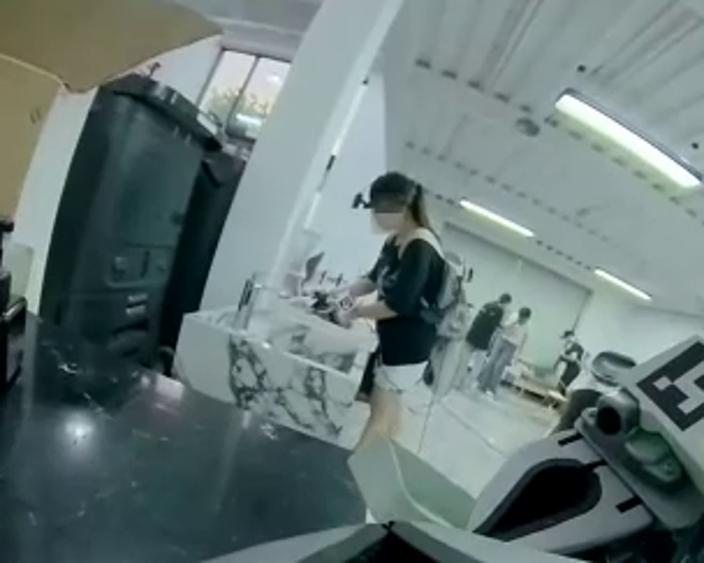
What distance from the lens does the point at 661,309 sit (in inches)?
143.68

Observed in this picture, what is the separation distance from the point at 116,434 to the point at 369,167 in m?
4.605

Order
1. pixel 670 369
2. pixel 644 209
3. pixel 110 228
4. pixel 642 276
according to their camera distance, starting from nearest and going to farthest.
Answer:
pixel 670 369 → pixel 110 228 → pixel 644 209 → pixel 642 276

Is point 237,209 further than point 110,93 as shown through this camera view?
Yes

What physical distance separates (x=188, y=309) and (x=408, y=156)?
390.4 cm

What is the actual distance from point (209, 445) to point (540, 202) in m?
4.668

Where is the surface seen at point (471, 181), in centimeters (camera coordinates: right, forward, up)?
(148.1, 429.9, 129.9)

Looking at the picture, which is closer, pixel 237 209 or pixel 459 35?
pixel 237 209

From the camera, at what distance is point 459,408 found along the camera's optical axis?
3.304 meters

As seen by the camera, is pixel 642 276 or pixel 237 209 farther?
pixel 642 276

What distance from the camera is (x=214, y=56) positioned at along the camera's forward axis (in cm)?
507.5

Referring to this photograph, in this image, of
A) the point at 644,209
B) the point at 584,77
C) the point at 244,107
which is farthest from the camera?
the point at 244,107

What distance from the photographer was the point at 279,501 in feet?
0.767

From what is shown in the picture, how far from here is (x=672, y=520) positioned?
107 millimetres

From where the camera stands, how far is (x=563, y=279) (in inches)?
155.85

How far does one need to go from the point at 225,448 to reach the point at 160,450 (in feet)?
0.187

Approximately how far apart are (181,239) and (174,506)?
1275mm

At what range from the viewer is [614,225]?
11.671ft

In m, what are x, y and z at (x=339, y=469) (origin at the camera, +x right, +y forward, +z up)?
(-0.015, 0.306, -0.180)

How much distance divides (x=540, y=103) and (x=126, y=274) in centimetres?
303.2

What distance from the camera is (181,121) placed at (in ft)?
3.142

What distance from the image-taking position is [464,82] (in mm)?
2794

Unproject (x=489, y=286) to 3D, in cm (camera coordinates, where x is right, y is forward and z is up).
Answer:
(169.0, 412.9, -2.5)
